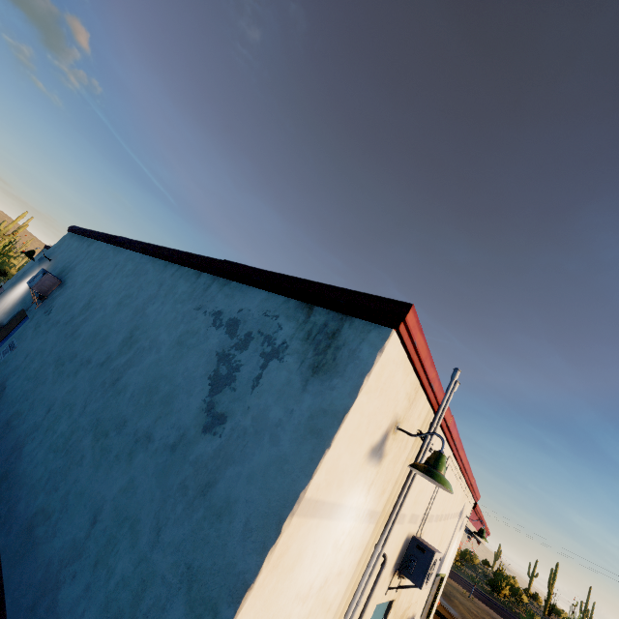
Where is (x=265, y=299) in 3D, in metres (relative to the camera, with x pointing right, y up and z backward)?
(-0.56, 0.13, -3.95)

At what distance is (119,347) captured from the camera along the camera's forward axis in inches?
192

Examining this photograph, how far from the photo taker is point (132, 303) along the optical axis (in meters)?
5.59

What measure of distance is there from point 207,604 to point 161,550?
656 millimetres

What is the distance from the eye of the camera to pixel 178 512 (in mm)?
2736

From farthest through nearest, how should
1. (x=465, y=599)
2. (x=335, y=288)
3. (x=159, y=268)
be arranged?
1. (x=465, y=599)
2. (x=159, y=268)
3. (x=335, y=288)

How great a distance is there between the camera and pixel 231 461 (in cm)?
279

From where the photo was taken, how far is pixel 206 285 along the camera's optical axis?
189 inches

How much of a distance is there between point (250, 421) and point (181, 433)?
2.87ft

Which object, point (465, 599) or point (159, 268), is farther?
point (465, 599)

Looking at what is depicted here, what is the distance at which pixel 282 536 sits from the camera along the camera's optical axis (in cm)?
227

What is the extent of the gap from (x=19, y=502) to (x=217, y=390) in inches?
115

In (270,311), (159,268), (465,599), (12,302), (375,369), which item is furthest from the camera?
(465,599)

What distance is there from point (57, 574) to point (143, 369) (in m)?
2.13

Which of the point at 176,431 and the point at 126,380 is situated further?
the point at 126,380

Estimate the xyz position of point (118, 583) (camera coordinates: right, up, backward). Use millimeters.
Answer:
(-1601, -2298, -2594)

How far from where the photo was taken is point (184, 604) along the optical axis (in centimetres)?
228

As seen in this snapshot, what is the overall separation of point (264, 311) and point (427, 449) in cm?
286

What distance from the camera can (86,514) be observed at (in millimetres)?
3191

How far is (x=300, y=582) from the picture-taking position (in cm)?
264

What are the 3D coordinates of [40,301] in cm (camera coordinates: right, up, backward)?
(-706, 22, -812)

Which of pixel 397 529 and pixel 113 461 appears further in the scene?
pixel 397 529

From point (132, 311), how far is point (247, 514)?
4.24 m
